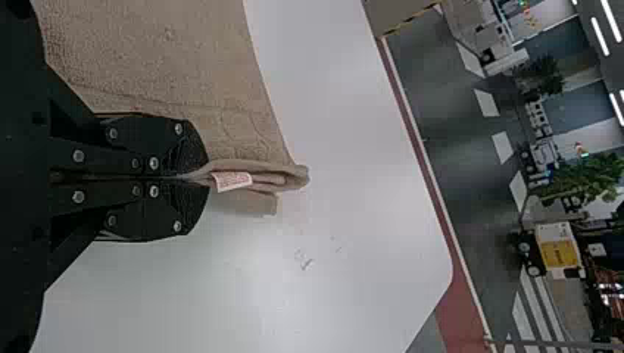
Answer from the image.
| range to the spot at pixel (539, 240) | 4.50 metres |
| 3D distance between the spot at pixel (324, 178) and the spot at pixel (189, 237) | 0.16 metres |
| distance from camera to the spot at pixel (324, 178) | 0.34 metres |
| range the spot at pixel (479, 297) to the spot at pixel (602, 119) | 11.65 metres |
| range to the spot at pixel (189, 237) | 0.21 metres |
